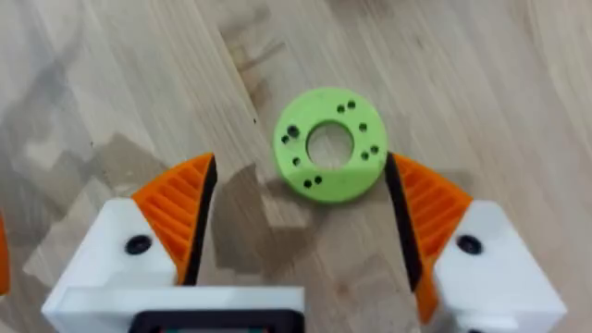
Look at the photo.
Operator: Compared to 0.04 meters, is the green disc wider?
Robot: yes
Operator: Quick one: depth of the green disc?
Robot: approximately 0.27 meters
